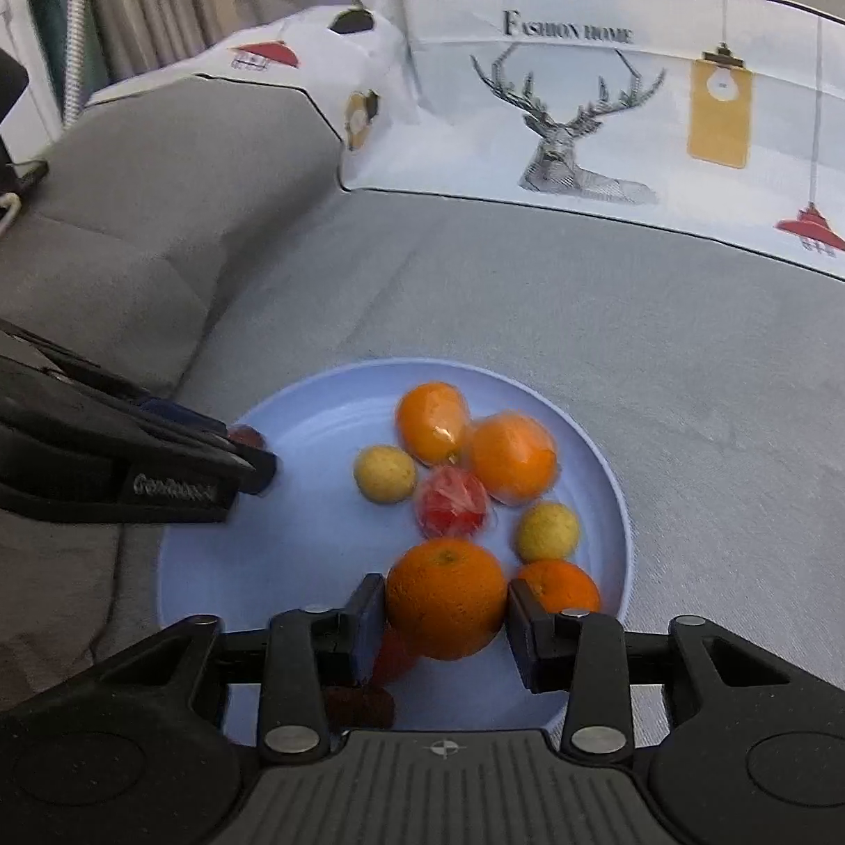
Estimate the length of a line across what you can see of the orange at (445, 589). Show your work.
Physical size ≈ 3.3 cm
Endpoints: (442, 659), (448, 538)
Size in pixels = sqrt((448 - 442)^2 + (659 - 538)^2) = 121 px
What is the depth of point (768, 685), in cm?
6.2
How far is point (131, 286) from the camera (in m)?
0.239
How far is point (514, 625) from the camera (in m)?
0.120
